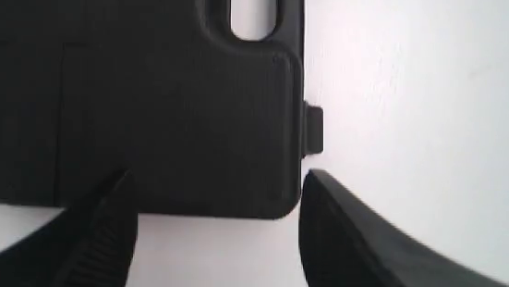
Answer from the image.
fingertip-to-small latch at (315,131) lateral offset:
right: 6 centimetres
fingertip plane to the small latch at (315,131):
13 centimetres
